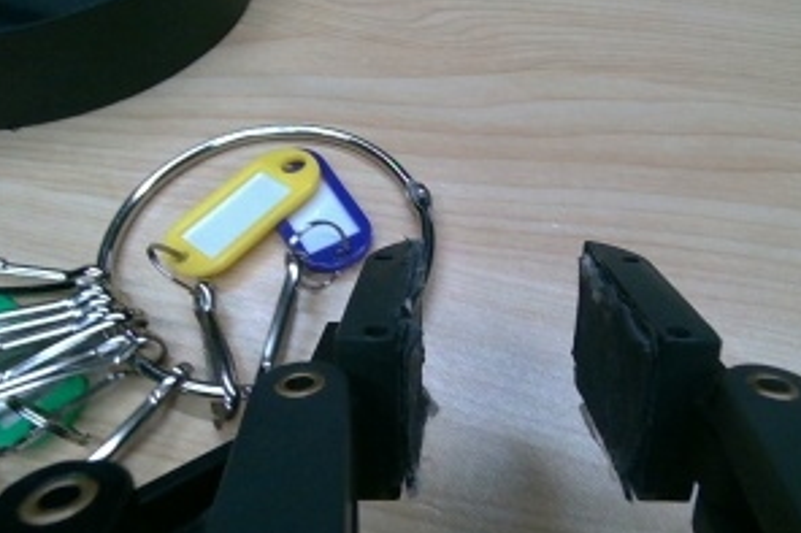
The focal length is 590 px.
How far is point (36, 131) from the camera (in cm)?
17.7
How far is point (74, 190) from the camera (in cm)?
16.4
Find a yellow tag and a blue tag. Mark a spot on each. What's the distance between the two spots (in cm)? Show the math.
Yellow tag: at (266, 193), depth ~ 15.7 cm
Blue tag: at (326, 231), depth ~ 15.2 cm
Difference in the image plane ~ 2.0 cm
Depth difference = 15.7 - 15.2 = 0.5 cm
Distance = sqrt(difference in the image plane**2 + depth difference**2) = sqrt(2.0**2 + 0.5**2) = 2.1 cm
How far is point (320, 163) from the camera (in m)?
0.167
